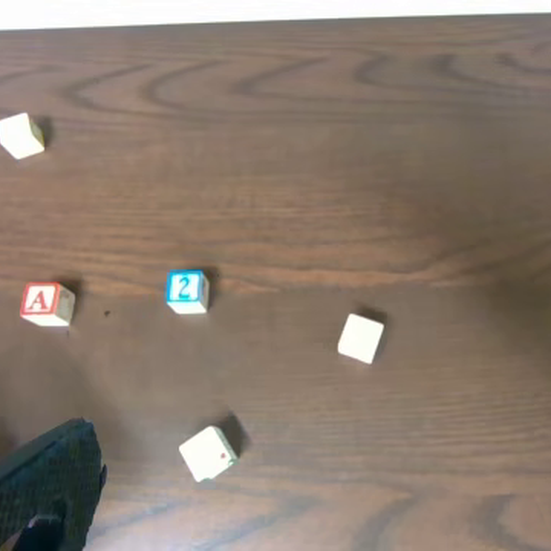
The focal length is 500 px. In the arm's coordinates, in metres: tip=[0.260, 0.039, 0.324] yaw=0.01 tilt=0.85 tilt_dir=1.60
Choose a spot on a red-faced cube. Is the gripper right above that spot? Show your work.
Red-faced cube: pixel (48, 297)
Where the gripper would land: (345, 487)
Offset right in the picture ≈ -0.260 m
Offset up in the picture ≈ 0.151 m
Picture right, in the arm's axes = (cos(yaw), sin(yaw)) = (cos(0.01), sin(0.01)) = (1.000, 0.010)
Picture up, in the arm's axes = (-sin(yaw), cos(yaw)) = (-0.010, 1.000)
Move = offset right × picture right + offset up × picture up = -0.260 × (1.000, 0.010) + 0.151 × (-0.010, 1.000) = (-0.262, 0.148) m
Target = tip + move = (0.260, 0.039) + (-0.262, 0.148) = (-0.002, 0.187) m
Length of the move = √((-0.262)² + 0.148²) = 0.301 m
Lined up (within 0.02 m)? 0.301 ≥ 0.02, so no
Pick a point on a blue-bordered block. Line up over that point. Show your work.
Blue-bordered block: pixel (187, 290)
Where the gripper would land: (345, 487)
Offset right in the picture ≈ -0.136 m
Offset up in the picture ≈ 0.157 m
Picture right, in the arm's axes = (cos(yaw), sin(yaw)) = (cos(0.01), sin(0.01)) = (1.000, 0.010)
Picture up, in the arm's axes = (-sin(yaw), cos(yaw)) = (-0.010, 1.000)
Move = offset right × picture right + offset up × picture up = -0.136 × (1.000, 0.010) + 0.157 × (-0.010, 1.000) = (-0.138, 0.156) m
Target = tip + move = (0.260, 0.039) + (-0.138, 0.156) = (0.122, 0.195) m
Length of the move = √((-0.138)² + 0.156²) = 0.208 m
Lined up to begin with (within 0.02 m)? 0.208 ≥ 0.02, so no
